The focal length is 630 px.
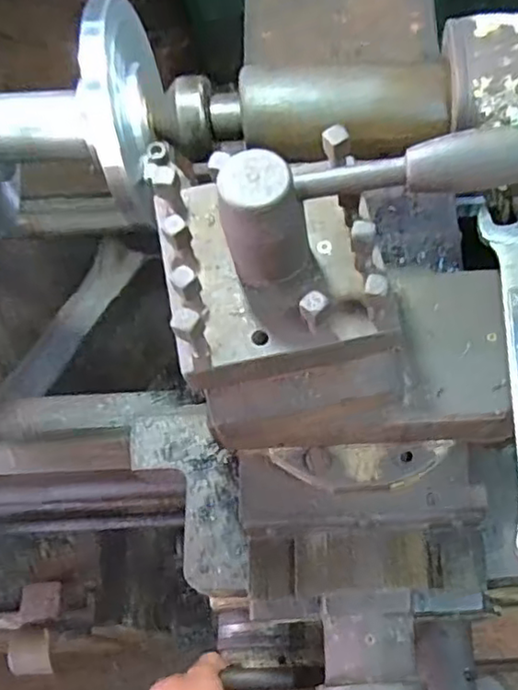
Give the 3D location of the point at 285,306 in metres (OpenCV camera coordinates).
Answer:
(0.020, -0.018, 0.411)

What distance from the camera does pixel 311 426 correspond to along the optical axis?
19.30 inches

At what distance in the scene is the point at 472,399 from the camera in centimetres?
48.4

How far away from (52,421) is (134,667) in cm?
88.7

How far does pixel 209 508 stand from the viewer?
0.596m

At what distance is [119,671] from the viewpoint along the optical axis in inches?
52.72

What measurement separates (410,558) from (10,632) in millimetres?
729

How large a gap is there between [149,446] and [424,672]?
393 millimetres

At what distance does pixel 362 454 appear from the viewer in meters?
0.535

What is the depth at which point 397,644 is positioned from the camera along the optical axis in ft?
1.623

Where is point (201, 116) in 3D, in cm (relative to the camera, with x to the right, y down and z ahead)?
(-3.7, -16.5, 55.3)

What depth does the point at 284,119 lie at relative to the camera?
1.761 feet

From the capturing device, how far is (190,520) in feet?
1.949

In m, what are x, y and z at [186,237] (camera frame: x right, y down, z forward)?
(-0.041, -0.059, 0.433)

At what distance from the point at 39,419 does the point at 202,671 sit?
1.102ft

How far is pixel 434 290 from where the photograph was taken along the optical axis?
0.538m
